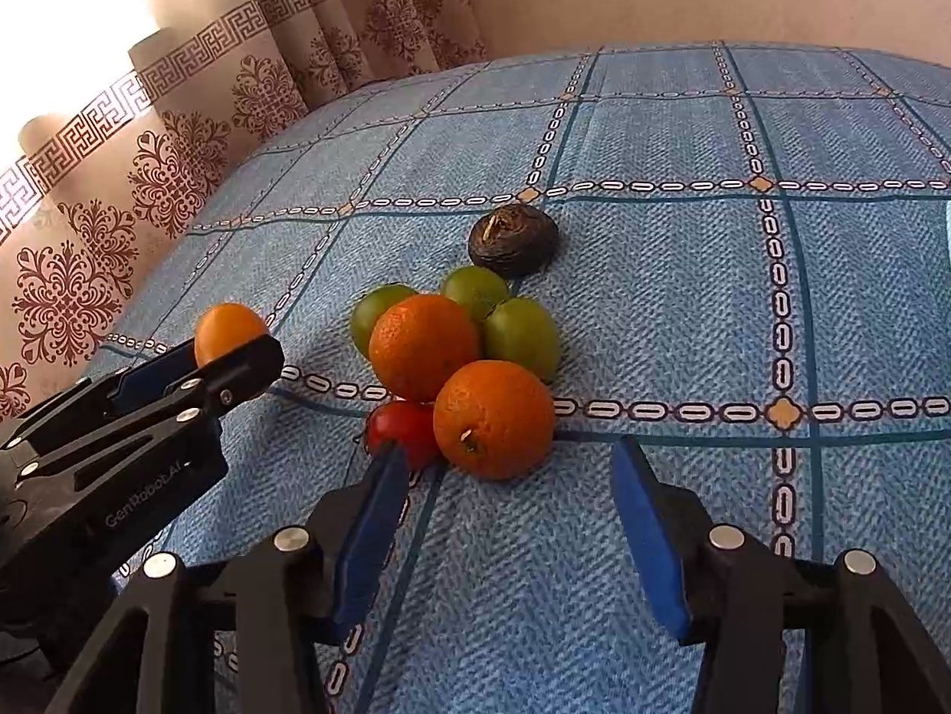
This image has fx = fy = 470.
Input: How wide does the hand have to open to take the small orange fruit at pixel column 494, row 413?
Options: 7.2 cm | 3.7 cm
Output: 3.7 cm
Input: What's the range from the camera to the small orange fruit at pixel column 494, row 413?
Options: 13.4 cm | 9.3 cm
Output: 13.4 cm
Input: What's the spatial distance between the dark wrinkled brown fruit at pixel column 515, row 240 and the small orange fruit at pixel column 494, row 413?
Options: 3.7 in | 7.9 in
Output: 3.7 in
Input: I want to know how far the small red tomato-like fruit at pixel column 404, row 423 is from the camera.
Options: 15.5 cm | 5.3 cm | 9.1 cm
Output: 15.5 cm
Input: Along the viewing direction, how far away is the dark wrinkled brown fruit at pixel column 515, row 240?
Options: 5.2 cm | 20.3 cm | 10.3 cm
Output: 20.3 cm
